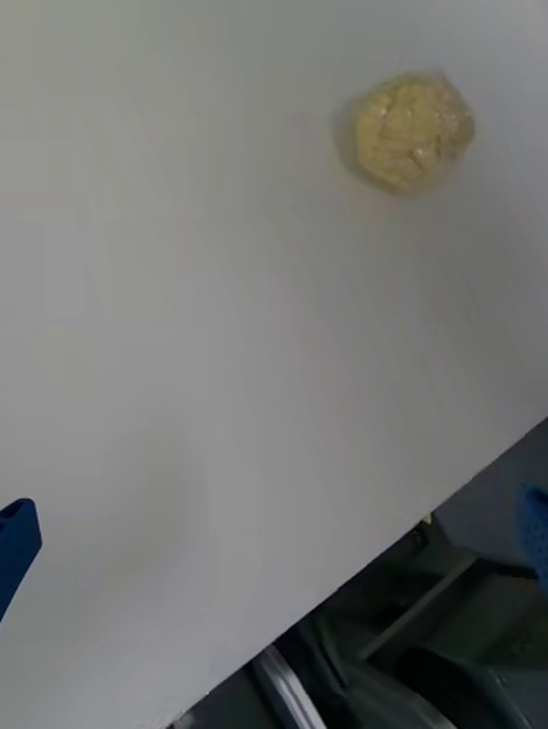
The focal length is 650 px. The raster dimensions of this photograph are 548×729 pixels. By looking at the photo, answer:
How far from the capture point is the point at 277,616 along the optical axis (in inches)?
12.19

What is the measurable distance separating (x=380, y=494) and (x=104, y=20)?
0.303 meters

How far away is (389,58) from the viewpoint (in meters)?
0.423

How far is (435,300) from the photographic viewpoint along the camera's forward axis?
38.5 centimetres

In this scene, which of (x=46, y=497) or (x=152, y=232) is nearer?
(x=46, y=497)

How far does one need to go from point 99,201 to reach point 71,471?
0.447 feet

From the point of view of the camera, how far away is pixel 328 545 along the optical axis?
0.326 m

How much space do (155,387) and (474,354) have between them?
19.2cm

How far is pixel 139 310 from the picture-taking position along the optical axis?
0.321m

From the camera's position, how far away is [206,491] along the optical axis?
0.311 metres

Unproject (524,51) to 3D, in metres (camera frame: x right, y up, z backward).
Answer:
(0.190, 0.238, -0.474)

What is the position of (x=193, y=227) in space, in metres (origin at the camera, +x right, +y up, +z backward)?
(-0.043, 0.073, -0.343)

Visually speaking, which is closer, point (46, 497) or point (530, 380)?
point (46, 497)

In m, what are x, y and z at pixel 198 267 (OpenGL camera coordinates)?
(-0.040, 0.051, -0.338)

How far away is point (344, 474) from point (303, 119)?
0.213 meters

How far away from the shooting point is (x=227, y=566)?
1.006 feet

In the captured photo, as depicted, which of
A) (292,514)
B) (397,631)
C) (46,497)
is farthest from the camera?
(397,631)

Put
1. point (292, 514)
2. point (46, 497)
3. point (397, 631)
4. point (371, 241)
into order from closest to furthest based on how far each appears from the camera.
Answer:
1. point (46, 497)
2. point (292, 514)
3. point (371, 241)
4. point (397, 631)

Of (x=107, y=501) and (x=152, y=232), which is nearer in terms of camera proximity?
(x=107, y=501)

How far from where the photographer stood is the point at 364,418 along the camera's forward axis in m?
0.349

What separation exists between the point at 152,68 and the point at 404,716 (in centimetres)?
50.4

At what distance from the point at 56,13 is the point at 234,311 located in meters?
0.193

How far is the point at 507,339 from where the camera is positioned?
0.397m
